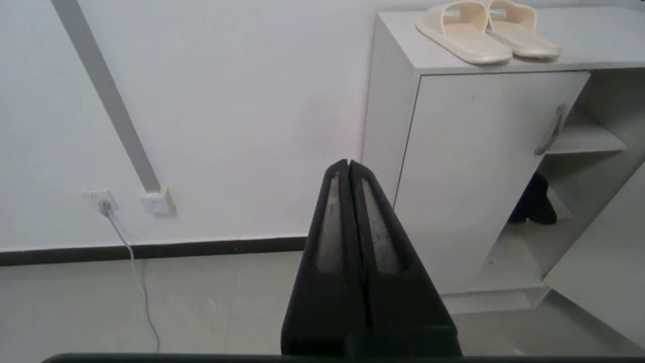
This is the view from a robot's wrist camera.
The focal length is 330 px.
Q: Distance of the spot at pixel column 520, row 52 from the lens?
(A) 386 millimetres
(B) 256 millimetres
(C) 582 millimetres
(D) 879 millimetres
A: (A) 386 millimetres
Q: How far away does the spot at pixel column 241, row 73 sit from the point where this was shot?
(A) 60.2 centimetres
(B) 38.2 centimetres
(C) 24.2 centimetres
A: (A) 60.2 centimetres
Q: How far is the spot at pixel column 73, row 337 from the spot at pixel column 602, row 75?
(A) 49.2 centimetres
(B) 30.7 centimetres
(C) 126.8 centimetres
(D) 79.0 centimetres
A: (C) 126.8 centimetres
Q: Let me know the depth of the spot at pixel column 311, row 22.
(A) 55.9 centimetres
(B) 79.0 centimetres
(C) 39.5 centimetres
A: (A) 55.9 centimetres
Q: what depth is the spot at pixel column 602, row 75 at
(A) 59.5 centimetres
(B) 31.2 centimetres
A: (A) 59.5 centimetres
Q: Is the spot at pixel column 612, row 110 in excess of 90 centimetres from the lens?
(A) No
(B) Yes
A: (A) No
